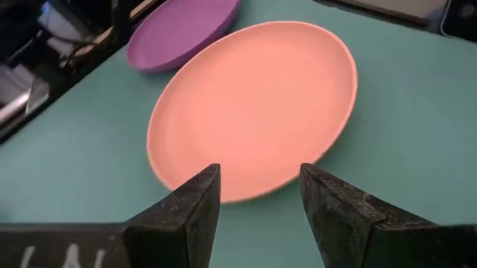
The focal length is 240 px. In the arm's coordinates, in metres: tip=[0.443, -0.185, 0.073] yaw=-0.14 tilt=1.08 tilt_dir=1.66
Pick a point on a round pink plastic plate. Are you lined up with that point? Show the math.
Round pink plastic plate: at (253, 108)
Spot straight below the gripper: (301, 229)
Gap right in the image: about -0.026 m
Gap up in the image: about 0.118 m
Image right, in the arm's axes = (cos(yaw), sin(yaw)) = (cos(-0.14), sin(-0.14)) = (0.990, -0.140)
Image up, in the arm's axes = (-sin(yaw), cos(yaw)) = (0.140, 0.990)
Move = gap right * image right + gap up * image up = -0.026 * (0.990, -0.140) + 0.118 * (0.140, 0.990) = (-0.009, 0.120) m
Target = tip + move = (0.443, -0.185) + (-0.009, 0.120) = (0.434, -0.065) m
Length of the move = sqrt((-0.009)^2 + 0.120^2) = 0.120 m
Lined up (within 0.02 m)? 0.120 >= 0.02, so no
